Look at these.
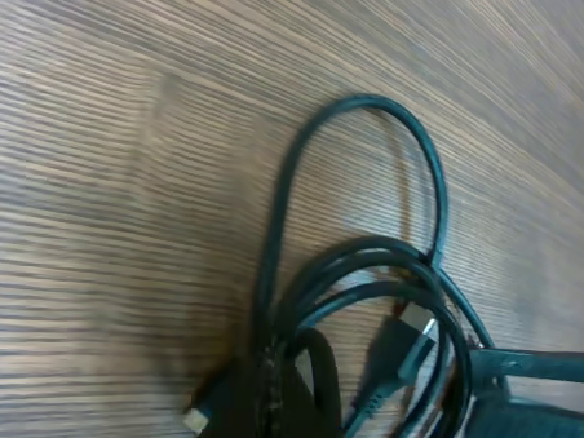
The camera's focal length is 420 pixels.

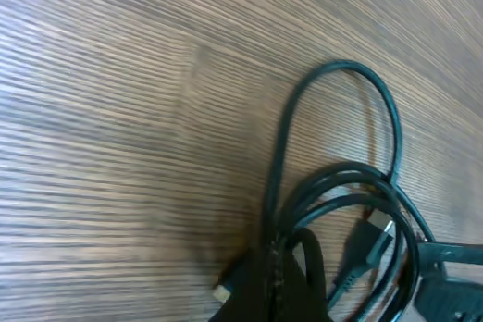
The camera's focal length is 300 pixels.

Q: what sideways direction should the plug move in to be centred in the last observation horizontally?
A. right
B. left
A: B
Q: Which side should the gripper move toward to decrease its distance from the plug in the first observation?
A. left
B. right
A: B
